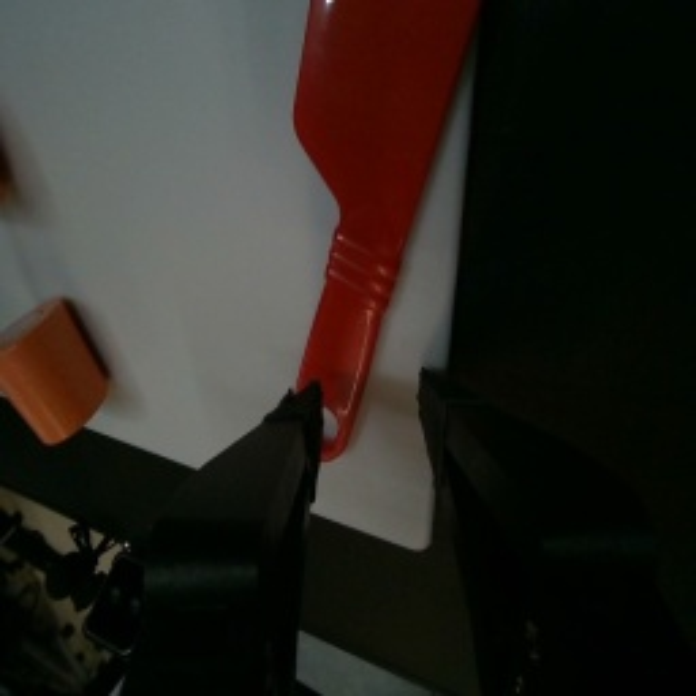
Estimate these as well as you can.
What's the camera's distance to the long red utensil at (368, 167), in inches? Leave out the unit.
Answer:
4.3
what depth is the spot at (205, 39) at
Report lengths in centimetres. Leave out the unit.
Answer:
11.8
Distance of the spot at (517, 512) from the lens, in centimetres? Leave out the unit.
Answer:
8.1
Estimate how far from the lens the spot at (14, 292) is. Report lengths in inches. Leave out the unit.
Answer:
8.4
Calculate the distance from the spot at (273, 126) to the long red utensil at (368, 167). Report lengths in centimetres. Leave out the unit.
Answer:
3.2
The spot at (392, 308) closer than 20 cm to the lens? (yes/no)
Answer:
Yes.
